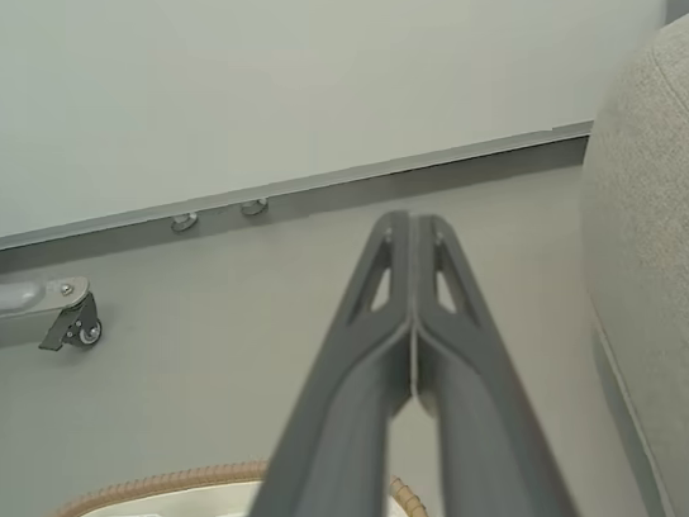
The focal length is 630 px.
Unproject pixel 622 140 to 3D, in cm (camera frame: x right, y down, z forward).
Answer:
(17.1, -7.2, 36.5)

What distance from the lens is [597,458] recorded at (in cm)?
52.9

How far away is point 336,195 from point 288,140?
14.3cm

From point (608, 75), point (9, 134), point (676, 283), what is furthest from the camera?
point (9, 134)

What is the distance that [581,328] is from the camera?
0.616 metres

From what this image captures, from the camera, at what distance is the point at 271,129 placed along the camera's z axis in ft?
2.435

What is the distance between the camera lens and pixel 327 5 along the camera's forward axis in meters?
0.628

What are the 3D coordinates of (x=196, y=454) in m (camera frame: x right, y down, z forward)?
(-0.144, 0.191, 0.652)

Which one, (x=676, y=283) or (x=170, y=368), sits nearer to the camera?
(x=676, y=283)

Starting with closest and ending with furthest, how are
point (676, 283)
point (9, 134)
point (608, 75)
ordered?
point (676, 283) < point (608, 75) < point (9, 134)

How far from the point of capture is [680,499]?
35.0cm

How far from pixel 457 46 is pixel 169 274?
0.480m

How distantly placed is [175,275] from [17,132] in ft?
0.852

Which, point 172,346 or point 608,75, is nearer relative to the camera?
point 608,75

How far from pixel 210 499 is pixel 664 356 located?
1.040 ft

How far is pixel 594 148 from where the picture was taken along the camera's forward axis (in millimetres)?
418

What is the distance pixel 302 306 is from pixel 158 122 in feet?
0.905

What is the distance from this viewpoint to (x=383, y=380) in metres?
0.077

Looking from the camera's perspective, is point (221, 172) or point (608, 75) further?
point (221, 172)

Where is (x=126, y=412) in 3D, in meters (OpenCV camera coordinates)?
(-0.235, 0.165, 0.715)

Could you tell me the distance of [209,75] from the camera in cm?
69.1

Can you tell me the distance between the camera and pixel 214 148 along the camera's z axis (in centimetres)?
76.4

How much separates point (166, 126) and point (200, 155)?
0.055m
